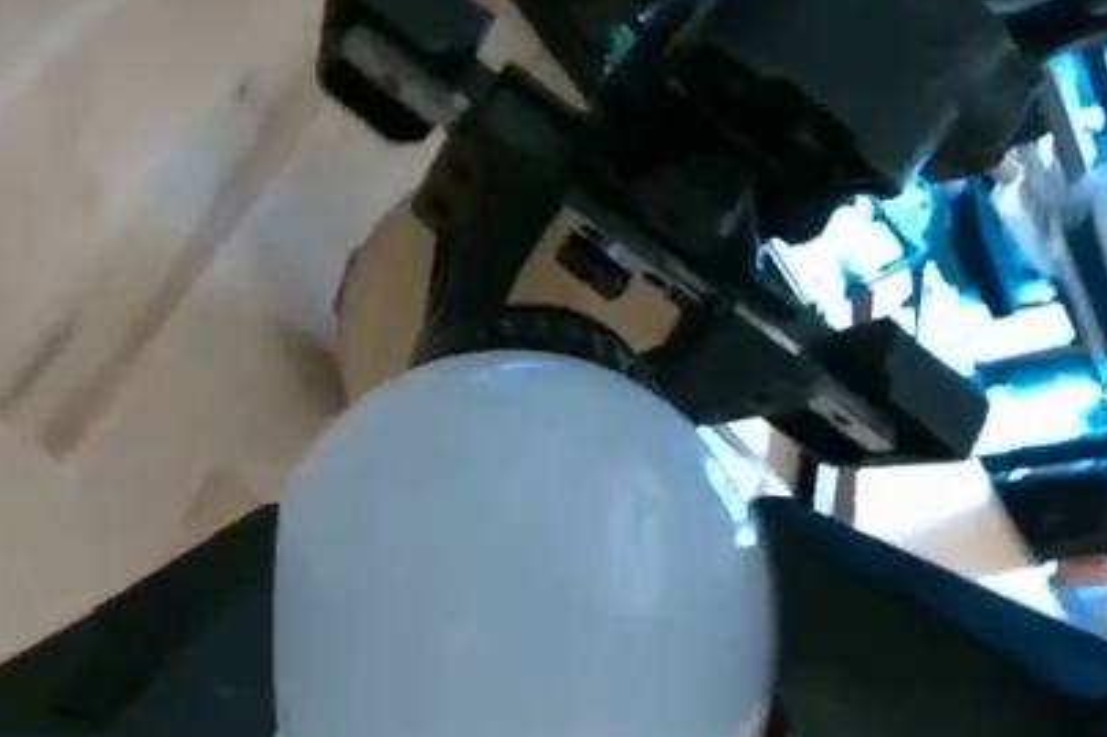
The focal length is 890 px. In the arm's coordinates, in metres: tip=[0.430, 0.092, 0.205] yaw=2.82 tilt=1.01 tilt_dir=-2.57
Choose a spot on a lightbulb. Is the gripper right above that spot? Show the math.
Lightbulb: pixel (521, 606)
Spot straight below the gripper: (535, 533)
Error right in the picture: about -0.021 m
Error up in the picture: about -0.011 m
Picture right, in the arm's axes = (cos(yaw), sin(yaw)) = (cos(2.82), sin(2.82)) = (-0.949, 0.316)
Picture up, in the arm's axes = (-sin(yaw), cos(yaw)) = (-0.316, -0.949)
Move = error right * picture right + error up * picture up = -0.021 * (-0.949, 0.316) + (-0.011) * (-0.316, -0.949) = (0.023, 0.004) m
Target = tip + move = (0.430, 0.092) + (0.023, 0.004) = (0.453, 0.096) m
Length of the move = sqrt(0.023^2 + 0.004^2) = 0.023 m
Lined up (within 0.02 m)? 0.023 >= 0.02, so no
